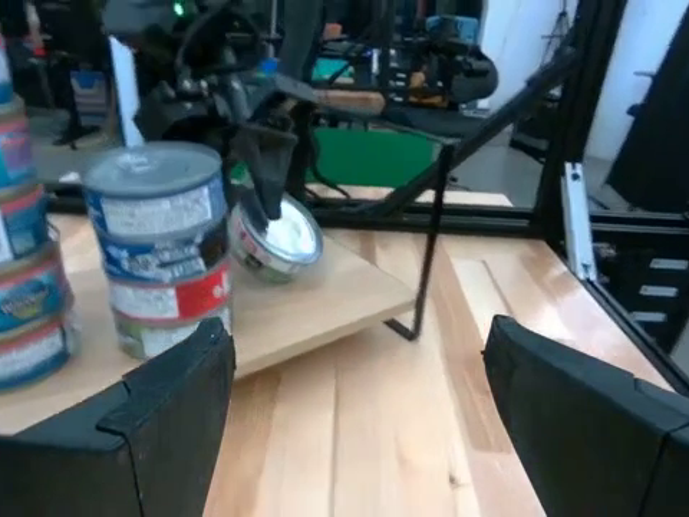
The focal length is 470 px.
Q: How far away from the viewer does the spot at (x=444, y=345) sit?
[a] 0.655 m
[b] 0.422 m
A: [b] 0.422 m
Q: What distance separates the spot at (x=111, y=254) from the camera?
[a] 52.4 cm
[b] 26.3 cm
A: [b] 26.3 cm
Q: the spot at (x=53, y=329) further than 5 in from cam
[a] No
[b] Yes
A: [b] Yes
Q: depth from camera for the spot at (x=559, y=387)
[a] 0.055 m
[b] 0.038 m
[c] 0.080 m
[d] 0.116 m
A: [c] 0.080 m
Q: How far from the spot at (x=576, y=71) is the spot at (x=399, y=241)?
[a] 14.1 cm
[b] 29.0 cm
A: [b] 29.0 cm
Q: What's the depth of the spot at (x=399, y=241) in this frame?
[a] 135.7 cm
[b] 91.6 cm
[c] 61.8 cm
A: [c] 61.8 cm
